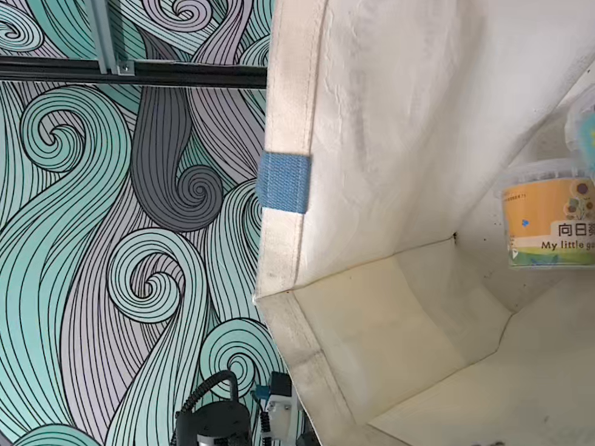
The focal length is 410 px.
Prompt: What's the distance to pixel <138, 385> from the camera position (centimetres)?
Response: About 70.8 cm

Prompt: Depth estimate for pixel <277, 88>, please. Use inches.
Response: About 10.3 in

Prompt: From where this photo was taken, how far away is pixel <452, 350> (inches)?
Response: About 13.9 in

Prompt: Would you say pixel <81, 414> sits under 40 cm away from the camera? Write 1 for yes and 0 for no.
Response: 0

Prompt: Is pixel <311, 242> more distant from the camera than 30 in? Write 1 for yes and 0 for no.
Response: 0

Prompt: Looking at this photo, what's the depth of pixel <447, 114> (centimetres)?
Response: About 32.6 cm

